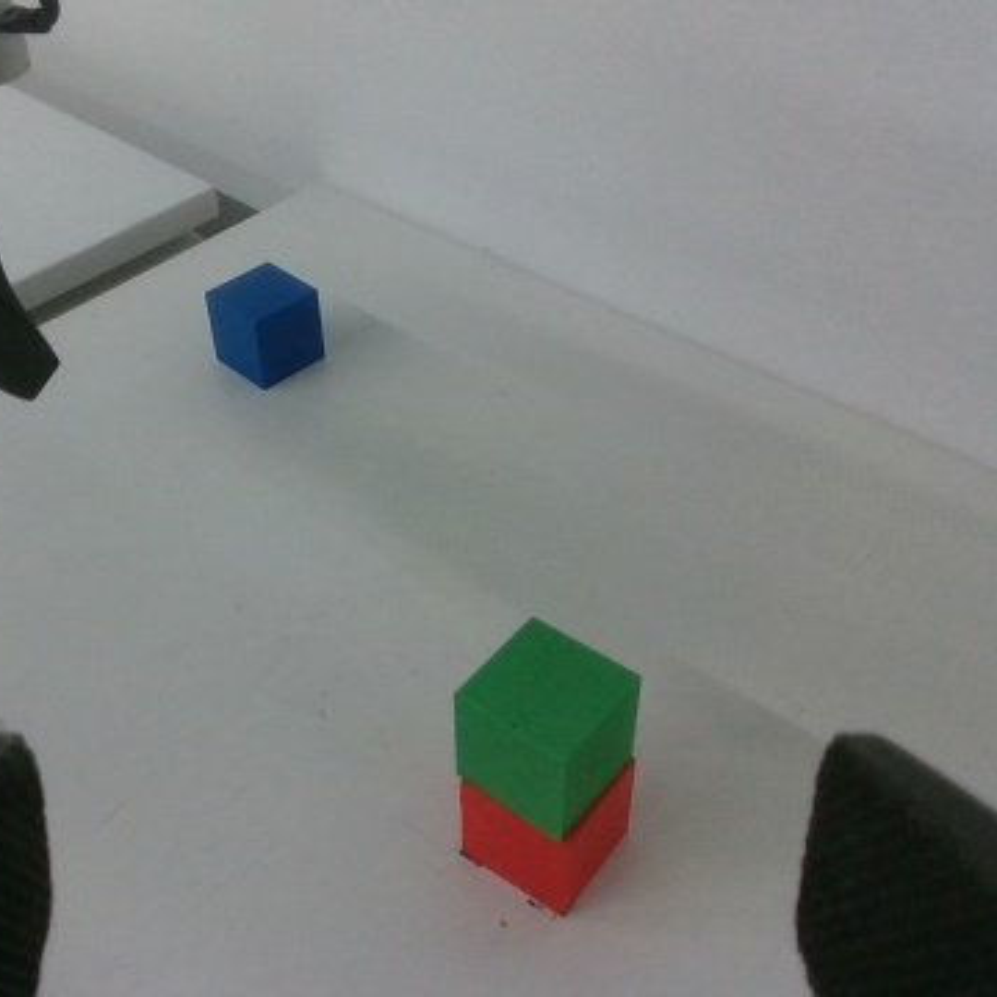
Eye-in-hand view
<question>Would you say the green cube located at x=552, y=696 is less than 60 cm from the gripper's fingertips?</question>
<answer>yes</answer>
